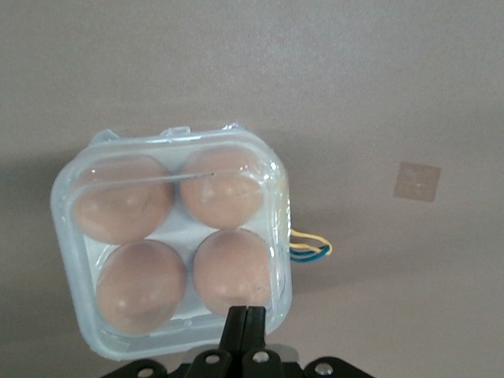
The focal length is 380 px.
> Set the gripper width for the tan-orange egg at (118, 214): how wide is it? Reply in plain English.
That'd be about 4.1 cm.
> Estimate how far from the lens the tan-orange egg at (118, 214) is. Reply in plain English.
Close to 16.5 cm.
